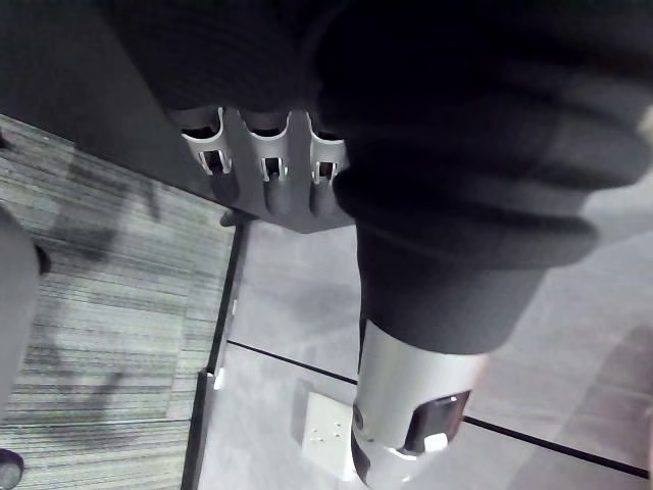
What's the depth to point (x=215, y=181)? No need to be exact. Answer: Approx. 6 in
Which is farther out, point (x=36, y=187) or point (x=373, y=235)? Answer: Point (x=36, y=187)
distance from camera to point (x=504, y=373)? No need to be exact. Answer: Approx. 10 in
How far is point (x=388, y=464) from where the picture was taken? No need to be exact. Answer: Approx. 3 in
Tell me the distance from the viewpoint to point (x=189, y=98). No need to be exact. Answer: Approx. 3 in
How far does the camera sit from point (x=38, y=222)? No need to be exact. Answer: Approx. 19 in
how far apart point (x=373, y=235) and point (x=38, y=222)
No need to be exact. Answer: Approx. 25 in
